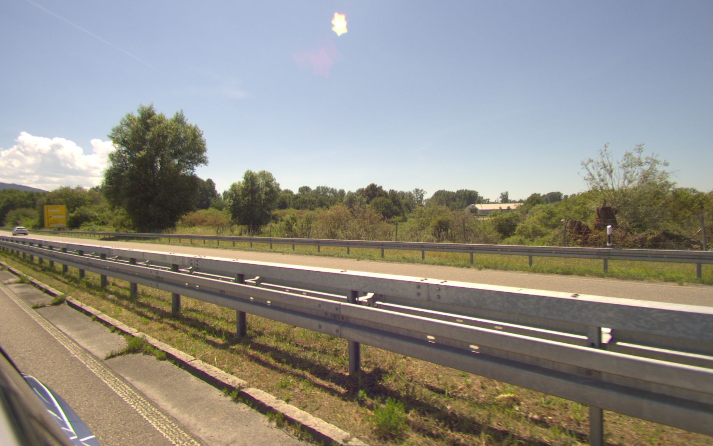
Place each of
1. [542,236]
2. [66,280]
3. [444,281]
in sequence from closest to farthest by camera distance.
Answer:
[444,281], [66,280], [542,236]

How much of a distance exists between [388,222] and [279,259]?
14506 millimetres

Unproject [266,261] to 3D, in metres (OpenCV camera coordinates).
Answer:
(-3.71, 1.70, 16.15)

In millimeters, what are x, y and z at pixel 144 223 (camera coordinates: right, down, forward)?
(-22433, 216, 40304)

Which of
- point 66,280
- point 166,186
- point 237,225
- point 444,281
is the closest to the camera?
point 444,281

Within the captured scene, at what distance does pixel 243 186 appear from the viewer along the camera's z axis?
201 ft

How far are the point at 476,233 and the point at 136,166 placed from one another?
36432 mm

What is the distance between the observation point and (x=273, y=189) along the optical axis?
61327 millimetres

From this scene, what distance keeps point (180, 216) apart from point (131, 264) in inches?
1457

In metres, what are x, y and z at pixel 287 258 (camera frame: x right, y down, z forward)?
(-3.04, 1.72, 17.69)

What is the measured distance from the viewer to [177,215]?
137 feet

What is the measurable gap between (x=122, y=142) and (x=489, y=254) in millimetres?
43984

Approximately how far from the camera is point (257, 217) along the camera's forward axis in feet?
193

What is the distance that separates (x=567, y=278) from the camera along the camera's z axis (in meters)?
10.1

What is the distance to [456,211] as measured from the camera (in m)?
30.1

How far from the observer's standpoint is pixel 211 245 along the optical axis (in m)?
28.7

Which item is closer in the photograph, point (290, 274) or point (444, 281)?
point (444, 281)

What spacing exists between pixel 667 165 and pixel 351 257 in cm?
1693

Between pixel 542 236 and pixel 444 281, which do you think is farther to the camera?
pixel 542 236

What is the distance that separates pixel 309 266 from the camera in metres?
13.8

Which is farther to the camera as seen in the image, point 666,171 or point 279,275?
point 666,171

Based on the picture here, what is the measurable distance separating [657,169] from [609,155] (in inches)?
86.9

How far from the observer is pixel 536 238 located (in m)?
27.0
